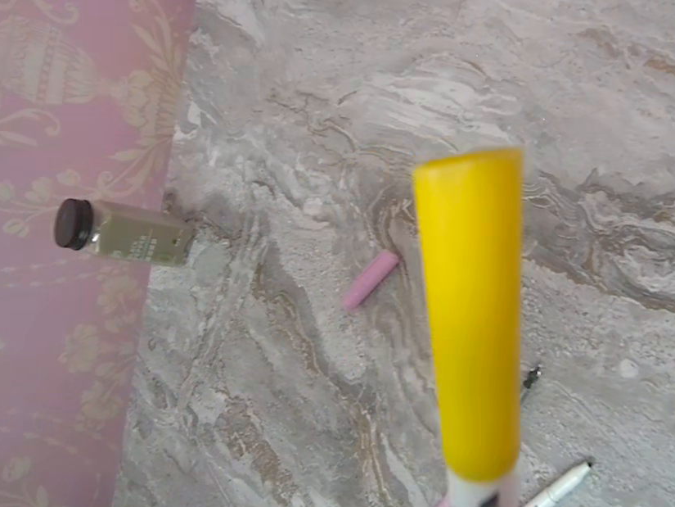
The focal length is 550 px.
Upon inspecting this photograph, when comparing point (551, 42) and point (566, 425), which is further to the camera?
point (551, 42)

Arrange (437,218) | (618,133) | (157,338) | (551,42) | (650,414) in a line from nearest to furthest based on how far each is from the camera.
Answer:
(437,218)
(650,414)
(618,133)
(551,42)
(157,338)

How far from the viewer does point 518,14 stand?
0.374m

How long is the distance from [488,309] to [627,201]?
28.1 cm

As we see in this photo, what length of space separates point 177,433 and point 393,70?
388mm

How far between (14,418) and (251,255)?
312 millimetres

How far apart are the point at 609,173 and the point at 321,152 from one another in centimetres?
26.8

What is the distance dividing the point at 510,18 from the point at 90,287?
21.69 inches

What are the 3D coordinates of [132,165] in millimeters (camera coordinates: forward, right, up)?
(742, -227, 98)

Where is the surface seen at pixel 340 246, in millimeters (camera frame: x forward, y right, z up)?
(472, 8, 5)

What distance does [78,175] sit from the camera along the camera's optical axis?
705 mm

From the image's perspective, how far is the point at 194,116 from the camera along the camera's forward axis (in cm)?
66.7

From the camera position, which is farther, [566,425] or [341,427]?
[341,427]

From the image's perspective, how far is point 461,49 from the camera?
407mm

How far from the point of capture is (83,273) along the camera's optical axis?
71.1 centimetres

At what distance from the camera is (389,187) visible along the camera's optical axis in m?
0.442

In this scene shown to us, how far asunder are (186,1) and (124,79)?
13.2 centimetres

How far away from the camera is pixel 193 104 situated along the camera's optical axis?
26.44 inches

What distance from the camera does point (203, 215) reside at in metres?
0.625

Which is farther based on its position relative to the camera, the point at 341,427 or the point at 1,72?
the point at 1,72

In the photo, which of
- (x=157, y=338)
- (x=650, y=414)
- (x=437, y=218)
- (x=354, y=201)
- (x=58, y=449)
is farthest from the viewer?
(x=58, y=449)

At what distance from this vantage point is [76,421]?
71.6 cm

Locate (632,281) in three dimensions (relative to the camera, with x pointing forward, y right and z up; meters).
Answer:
(0.290, 0.171, -0.016)
